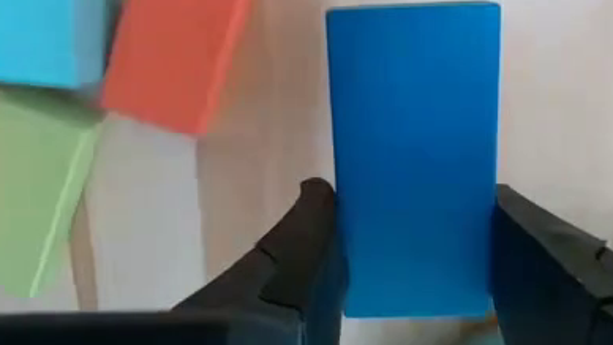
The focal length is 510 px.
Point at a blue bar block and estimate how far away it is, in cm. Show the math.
Position in the image: (413, 53)
Opposite edges: (335, 159), (495, 159)
Size in the image = 495 − 335 = 160 px
Physical size ≈ 2.7 cm
Depth = focal length × physical size ÷ size in the image = 510 × 2.7 ÷ 160 = 8.6 cm
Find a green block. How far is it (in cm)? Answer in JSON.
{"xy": [30, 151], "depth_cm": 14.0}
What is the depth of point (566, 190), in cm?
17.6
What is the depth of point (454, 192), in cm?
8.8
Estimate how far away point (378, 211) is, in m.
0.09
